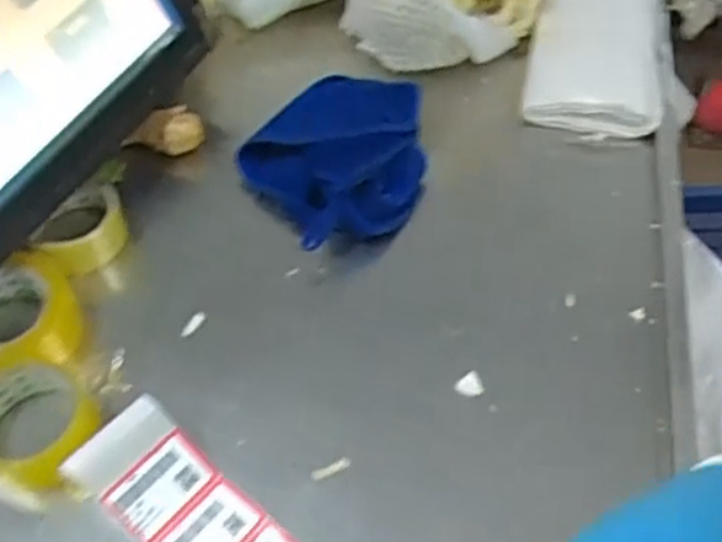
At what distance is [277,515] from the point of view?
0.621 meters

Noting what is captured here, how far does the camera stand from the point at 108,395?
697mm

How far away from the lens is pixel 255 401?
672 mm

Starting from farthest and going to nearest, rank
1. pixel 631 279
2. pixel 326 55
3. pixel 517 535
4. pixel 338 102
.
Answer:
pixel 326 55, pixel 338 102, pixel 631 279, pixel 517 535

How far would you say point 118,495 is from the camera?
23.48 inches

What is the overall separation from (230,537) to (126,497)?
0.082 meters

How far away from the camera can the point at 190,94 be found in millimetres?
863

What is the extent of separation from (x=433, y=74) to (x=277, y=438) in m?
0.420

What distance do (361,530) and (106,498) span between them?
0.602 ft

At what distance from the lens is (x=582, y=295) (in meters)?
0.723

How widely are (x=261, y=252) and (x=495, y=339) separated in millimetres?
227

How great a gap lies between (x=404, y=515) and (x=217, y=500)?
0.139 metres

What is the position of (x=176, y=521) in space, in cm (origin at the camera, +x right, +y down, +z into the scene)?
(-13.4, 18.2, 61.4)

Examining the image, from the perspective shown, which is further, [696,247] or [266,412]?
[696,247]

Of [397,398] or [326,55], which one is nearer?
[397,398]

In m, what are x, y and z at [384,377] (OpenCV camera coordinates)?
(0.019, 0.087, 0.682)

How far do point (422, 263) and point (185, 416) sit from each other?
23.9 centimetres

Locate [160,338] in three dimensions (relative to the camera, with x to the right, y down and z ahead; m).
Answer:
(-0.168, 0.057, 0.706)

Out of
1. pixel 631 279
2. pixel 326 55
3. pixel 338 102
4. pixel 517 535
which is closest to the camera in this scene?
pixel 517 535

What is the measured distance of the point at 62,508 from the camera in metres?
0.664

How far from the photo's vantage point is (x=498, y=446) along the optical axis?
2.147 feet

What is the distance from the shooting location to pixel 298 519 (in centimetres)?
62.1
